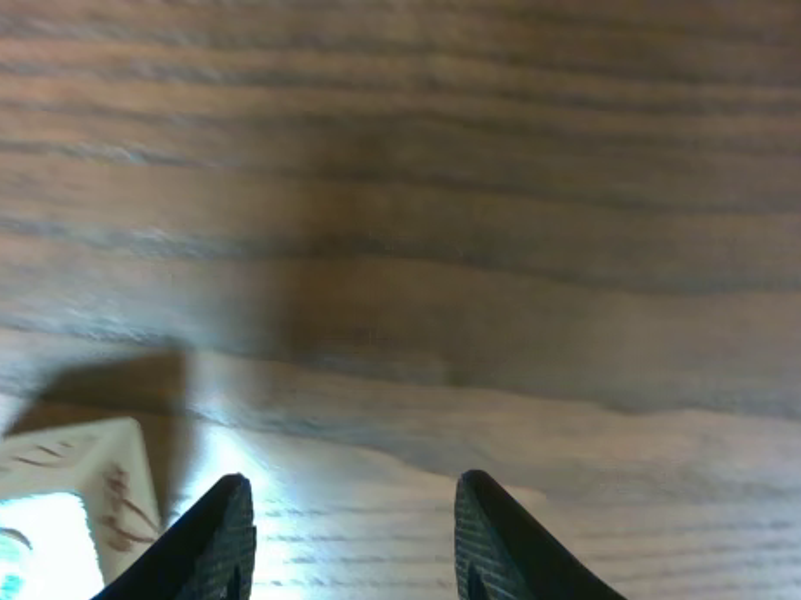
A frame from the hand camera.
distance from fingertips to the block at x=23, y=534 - 5.3 cm.
